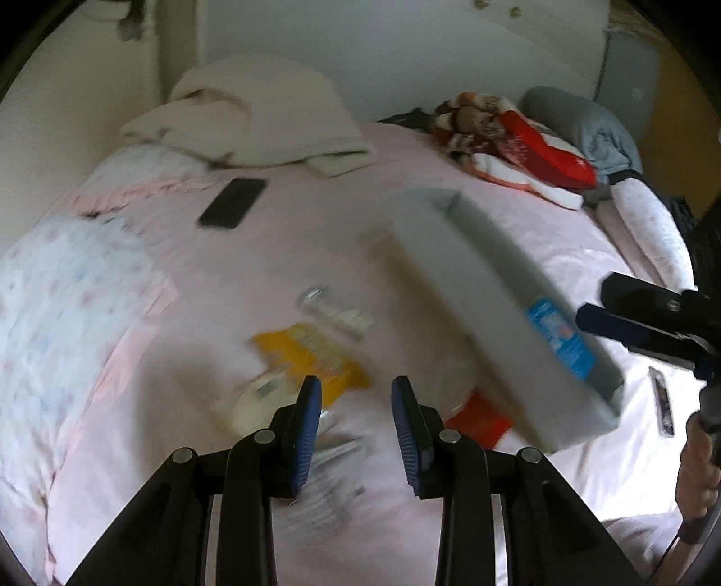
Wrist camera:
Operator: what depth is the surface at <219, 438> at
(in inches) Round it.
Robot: 9 inches
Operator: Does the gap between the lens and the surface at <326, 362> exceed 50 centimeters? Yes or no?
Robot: no
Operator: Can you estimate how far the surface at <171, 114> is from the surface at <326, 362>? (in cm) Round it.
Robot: 74 centimeters
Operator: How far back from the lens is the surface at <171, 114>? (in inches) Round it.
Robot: 18 inches
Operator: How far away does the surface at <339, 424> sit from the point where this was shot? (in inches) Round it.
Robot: 10 inches
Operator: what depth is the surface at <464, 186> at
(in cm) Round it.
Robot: 62 centimeters
